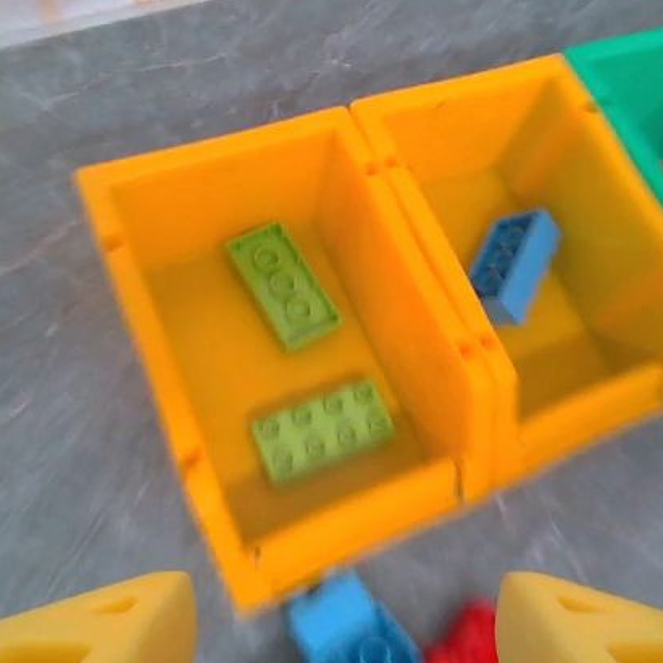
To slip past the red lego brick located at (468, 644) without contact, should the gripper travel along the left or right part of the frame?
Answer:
Left
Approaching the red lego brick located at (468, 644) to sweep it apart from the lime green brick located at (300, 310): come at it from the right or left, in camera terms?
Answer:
Left
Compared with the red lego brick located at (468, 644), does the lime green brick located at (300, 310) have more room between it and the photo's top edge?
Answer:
No
